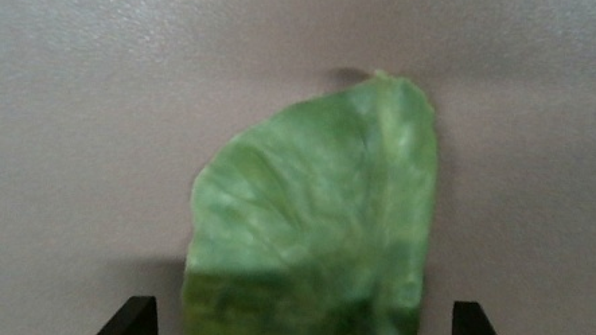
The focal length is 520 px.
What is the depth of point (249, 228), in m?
0.137
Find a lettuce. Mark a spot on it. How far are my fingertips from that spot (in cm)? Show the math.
Where the fingertips would meet: pixel (305, 328), depth ≈ 16.4 cm
Lettuce: pixel (306, 260), depth ≈ 13.8 cm
Ahead = object depth - fingertip depth = 13.8 - 16.4 = -2.6 cm
Right of the fingertips ≈ 0.2 cm
Down from the fingertips ≈ -2.8 cm
Straight-line distance = √(ahead² + right² + down²) = √((-2.6)² + 0.2² + (-2.8)²) = 3.8 cm
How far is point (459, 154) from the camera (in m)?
0.151
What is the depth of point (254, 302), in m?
0.139
